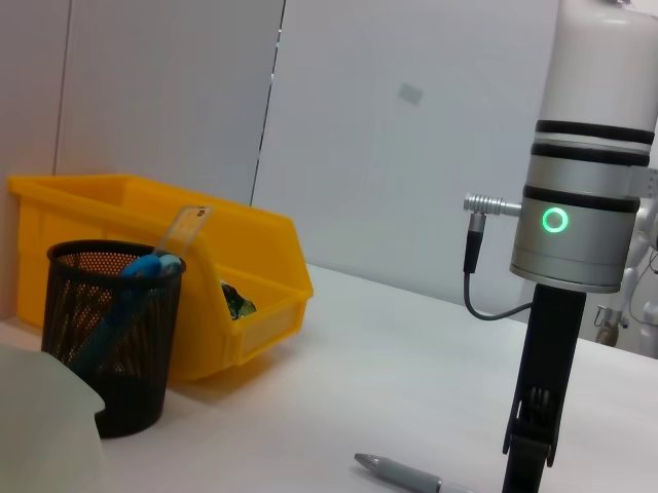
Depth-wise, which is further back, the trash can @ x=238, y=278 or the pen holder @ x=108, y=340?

I'd go with the trash can.

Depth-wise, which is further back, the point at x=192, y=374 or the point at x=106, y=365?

I'd go with the point at x=192, y=374.

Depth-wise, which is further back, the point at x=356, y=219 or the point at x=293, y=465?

I'd go with the point at x=356, y=219.

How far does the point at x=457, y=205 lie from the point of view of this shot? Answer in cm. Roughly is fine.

86 cm or so.

